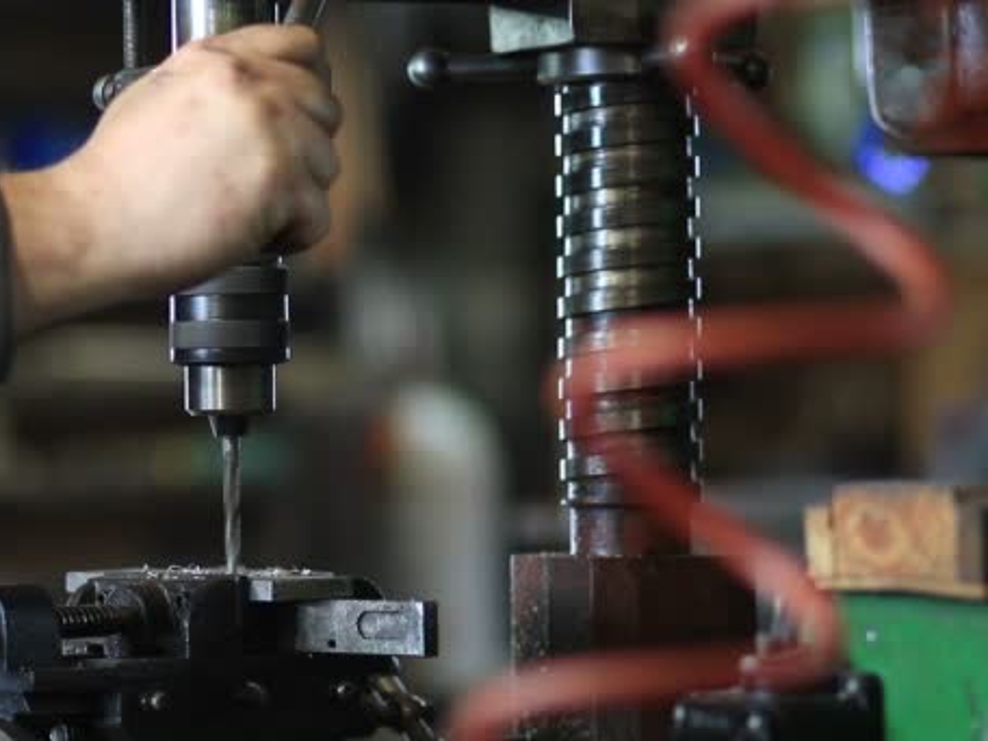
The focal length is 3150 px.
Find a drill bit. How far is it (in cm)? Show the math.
Pixel: (232, 501)
Edge pixels: (230, 434), (232, 573)
Apparent size = √((232 - 230)² + (573 - 434)²) = 139 px
Physical size ≈ 5.0 cm
Depth = focal length · physical size / apparent size = 3150 · 5.0 / 139 = 113.3 cm
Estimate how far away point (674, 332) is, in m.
1.152
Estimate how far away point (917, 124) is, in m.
1.155
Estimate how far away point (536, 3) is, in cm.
117.5
